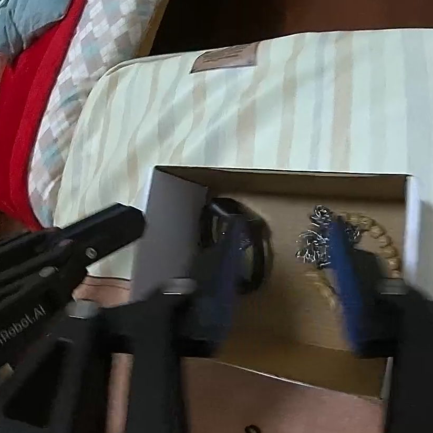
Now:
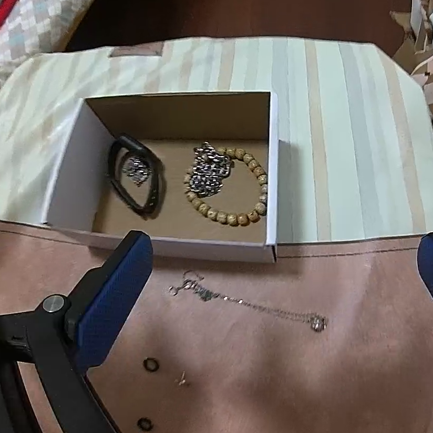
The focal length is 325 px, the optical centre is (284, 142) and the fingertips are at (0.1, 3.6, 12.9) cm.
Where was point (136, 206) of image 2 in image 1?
[237, 278]
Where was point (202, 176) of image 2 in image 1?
[318, 253]
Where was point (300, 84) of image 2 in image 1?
out of view
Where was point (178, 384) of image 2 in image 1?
out of view
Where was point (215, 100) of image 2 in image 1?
[337, 179]
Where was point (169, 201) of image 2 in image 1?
[277, 269]
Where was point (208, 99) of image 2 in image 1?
[328, 178]
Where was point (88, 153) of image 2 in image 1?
[175, 220]
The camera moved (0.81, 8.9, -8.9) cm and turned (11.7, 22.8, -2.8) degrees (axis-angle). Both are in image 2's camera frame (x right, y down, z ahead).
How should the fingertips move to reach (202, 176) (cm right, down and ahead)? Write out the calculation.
Match in image 1: (318, 253)
Lens distortion: small
Without the rotation = (318, 253) rotated by (-11.7, -22.8, 2.8) degrees = (174, 340)
Disparity in y = 340 - 176 = 164 px
Pixels from centre = 340 - 142 = 198 px
Depth = (focal length · move down - pixels from centre · move ahead) / disparity = (325 · 8.9 - 198 · (-8.9)) / 164 = (2892.5 - (-1762.2)) / 164 = 4654.7 / 164 = 28.4 cm
Right of the camera ≈ -7.4 cm
Down from the camera ≈ 3.1 cm
Offset = (right, down, depth) - fingertips = (-7.4, 3.1, 28.4) - (0.1, 3.6, 12.9) = (-7.5, -0.5, 15.5) cm
If I closed now, would that point be between the fingertips? no
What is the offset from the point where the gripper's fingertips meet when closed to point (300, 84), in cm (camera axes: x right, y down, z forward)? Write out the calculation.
Match in image 1: out of view, so can't triangulate
Estimated depth ≈ 33.9 cm
Right of the camera = (x - centre x) · depth / focal length = (300 - 284) · 33.9 / 325 = 1.7 cm
Down from the camera = (y - centre y) · depth / focal length = (84 - 142) · 33.9 / 325 = -6.0 cm
Offset = (right, down, depth) - fingertips = (1.7, -6.0, 33.9) - (0.1, 3.6, 12.9) = (1.6, -9.6, 21.0) cm
If I closed now, would that point be between the fingertips? no
